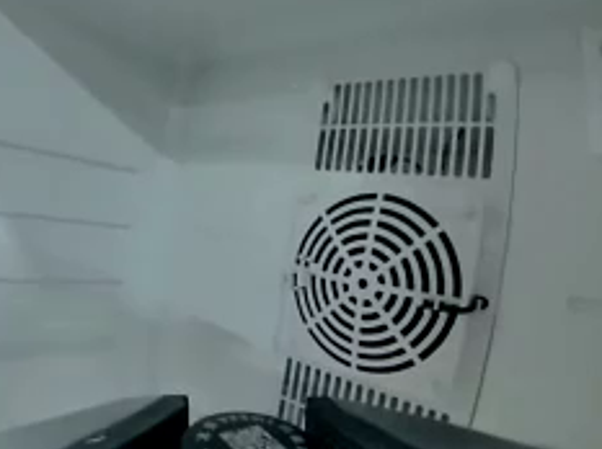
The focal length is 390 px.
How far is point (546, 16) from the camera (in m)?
0.136
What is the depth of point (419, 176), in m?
0.171
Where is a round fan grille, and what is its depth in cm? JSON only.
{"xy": [373, 264], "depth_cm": 17.1}
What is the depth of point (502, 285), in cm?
14.3
